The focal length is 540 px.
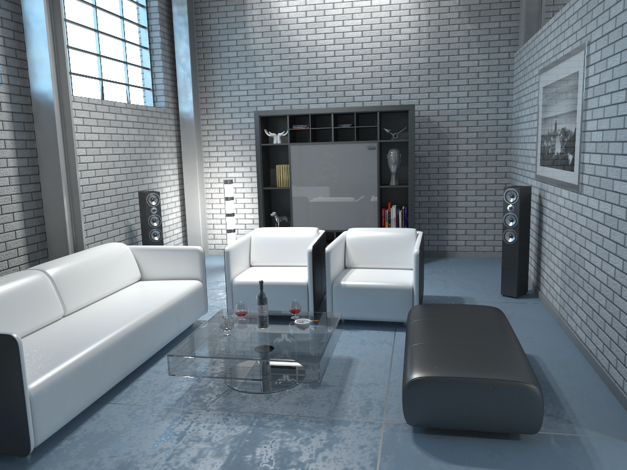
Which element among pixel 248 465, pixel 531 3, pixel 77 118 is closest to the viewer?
pixel 248 465

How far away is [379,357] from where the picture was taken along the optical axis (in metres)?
3.80

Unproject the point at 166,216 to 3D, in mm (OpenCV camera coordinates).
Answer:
(-1889, -232, 6964)

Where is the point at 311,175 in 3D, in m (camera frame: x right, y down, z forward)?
(-0.02, -0.72, 6.63)

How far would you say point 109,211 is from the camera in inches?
224

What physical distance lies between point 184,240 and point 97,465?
201 inches

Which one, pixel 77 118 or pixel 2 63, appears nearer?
pixel 2 63

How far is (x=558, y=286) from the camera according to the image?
4419mm

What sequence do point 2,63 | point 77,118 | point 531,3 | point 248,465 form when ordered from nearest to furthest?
point 248,465 → point 2,63 → point 77,118 → point 531,3

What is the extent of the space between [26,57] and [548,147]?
176 inches

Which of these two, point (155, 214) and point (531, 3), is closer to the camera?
point (155, 214)

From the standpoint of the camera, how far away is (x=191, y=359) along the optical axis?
3.38 metres

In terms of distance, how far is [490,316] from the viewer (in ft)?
11.6

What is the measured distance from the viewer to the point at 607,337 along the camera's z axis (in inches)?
129

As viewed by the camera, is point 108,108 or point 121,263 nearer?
point 121,263

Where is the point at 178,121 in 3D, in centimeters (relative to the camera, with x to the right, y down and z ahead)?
(-182, -153, 731)

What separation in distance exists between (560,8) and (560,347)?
439 cm

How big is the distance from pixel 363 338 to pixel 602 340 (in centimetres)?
163

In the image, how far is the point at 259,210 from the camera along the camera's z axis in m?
6.81

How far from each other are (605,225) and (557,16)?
211cm

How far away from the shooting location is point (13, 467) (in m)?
2.58

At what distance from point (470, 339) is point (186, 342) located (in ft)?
5.57

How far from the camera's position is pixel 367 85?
6904 millimetres
